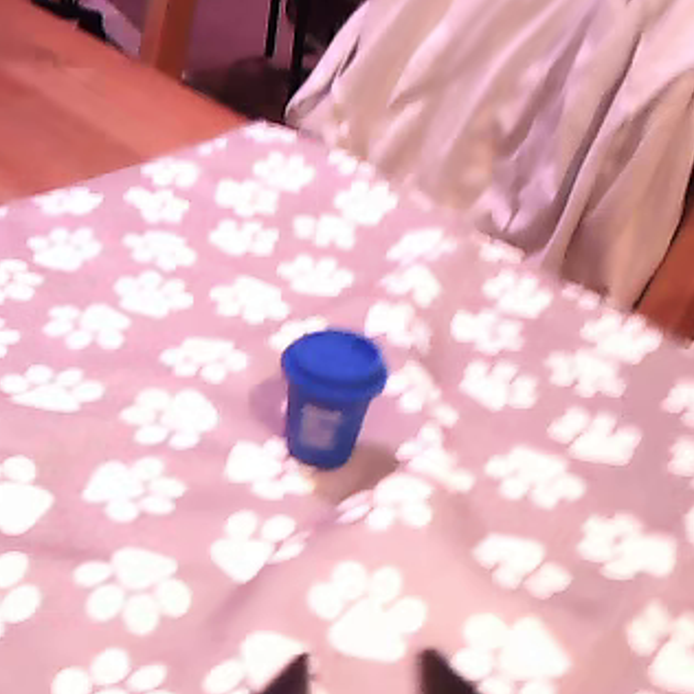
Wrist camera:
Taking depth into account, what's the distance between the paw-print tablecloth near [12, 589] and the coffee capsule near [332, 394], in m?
The distance separating the paw-print tablecloth near [12, 589] and the coffee capsule near [332, 394] is roughly 0.114 m.
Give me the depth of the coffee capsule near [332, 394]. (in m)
The estimated depth of the coffee capsule near [332, 394] from the camera is 0.318 m.
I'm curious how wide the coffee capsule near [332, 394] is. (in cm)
The physical width of the coffee capsule near [332, 394] comes out to 2.9 cm.
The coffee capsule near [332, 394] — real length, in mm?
The actual length of the coffee capsule near [332, 394] is close to 48 mm.
